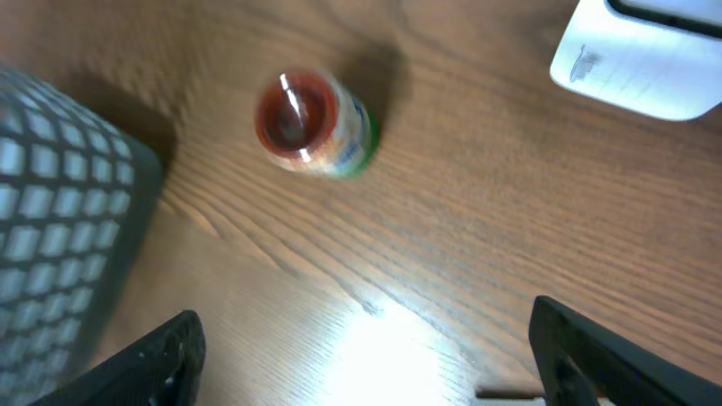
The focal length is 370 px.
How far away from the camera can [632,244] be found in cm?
23.4

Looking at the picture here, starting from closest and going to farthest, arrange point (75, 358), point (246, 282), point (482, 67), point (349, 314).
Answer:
point (482, 67) → point (349, 314) → point (246, 282) → point (75, 358)

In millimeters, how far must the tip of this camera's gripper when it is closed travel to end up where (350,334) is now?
219

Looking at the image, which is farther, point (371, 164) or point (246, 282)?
point (246, 282)

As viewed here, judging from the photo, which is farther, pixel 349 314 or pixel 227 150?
pixel 227 150

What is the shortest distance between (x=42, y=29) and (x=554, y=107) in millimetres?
588

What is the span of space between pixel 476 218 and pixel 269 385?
23.4 cm

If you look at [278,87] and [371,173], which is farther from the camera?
[371,173]

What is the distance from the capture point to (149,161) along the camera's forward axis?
35.5cm

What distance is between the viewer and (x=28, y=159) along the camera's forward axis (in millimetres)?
251

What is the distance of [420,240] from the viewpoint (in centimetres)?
28.2

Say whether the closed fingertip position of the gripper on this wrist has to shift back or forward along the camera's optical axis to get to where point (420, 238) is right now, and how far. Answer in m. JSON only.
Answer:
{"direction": "forward", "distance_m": 0.187}

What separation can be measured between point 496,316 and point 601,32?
0.616 ft

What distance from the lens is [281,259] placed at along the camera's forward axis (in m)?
0.324

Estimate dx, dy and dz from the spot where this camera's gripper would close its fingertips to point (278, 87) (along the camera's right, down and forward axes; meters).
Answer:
(-0.051, -0.108, 0.140)

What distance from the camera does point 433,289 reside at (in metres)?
0.277

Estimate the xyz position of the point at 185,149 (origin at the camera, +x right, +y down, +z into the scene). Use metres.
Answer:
(-0.172, -0.052, 0.364)

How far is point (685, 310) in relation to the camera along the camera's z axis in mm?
224

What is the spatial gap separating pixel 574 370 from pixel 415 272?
8.08 inches

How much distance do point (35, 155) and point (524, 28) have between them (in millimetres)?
357

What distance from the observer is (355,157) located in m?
0.270

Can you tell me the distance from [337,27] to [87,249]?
0.940 feet

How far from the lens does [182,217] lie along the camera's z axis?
0.364m

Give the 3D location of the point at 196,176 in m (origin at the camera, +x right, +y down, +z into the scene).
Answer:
(-0.158, -0.025, 0.359)

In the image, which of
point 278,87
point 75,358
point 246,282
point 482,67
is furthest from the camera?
point 75,358

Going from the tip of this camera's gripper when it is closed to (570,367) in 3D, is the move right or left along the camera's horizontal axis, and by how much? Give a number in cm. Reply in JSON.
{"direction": "right", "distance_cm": 4.7}

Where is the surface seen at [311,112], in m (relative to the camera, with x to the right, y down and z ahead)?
(-0.029, -0.056, 0.231)
